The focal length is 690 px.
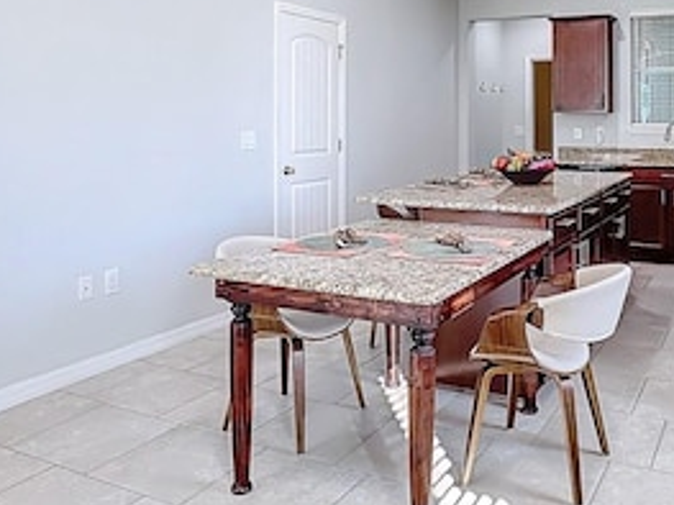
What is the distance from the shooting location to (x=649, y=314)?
14.8ft

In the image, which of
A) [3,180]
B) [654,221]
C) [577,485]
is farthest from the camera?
[654,221]

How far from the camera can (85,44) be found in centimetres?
353

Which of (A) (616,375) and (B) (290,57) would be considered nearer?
(A) (616,375)

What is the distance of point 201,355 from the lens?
4.12 metres

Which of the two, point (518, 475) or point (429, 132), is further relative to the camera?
point (429, 132)

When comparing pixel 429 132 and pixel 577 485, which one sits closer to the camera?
pixel 577 485

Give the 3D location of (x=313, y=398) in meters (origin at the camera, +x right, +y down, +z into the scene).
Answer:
(-0.07, 0.65, 3.47)

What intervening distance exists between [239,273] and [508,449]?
130 centimetres

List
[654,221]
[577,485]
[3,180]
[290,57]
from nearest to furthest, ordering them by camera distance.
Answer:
[577,485]
[3,180]
[290,57]
[654,221]

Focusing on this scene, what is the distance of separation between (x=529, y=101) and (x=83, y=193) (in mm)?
6623

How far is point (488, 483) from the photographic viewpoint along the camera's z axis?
2.61m

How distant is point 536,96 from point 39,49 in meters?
6.93

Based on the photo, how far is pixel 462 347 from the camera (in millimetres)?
3332

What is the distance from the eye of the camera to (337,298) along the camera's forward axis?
2.23 m

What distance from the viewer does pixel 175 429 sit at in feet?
10.5

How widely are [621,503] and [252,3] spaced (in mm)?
3536

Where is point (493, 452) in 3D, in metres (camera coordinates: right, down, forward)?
(0.64, 0.76, 2.84)

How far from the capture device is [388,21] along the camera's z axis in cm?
587

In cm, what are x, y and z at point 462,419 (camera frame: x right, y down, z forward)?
(57, 70, 317)

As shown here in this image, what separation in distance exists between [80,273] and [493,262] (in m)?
2.24

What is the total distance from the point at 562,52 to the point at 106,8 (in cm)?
447

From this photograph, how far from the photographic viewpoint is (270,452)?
295 centimetres
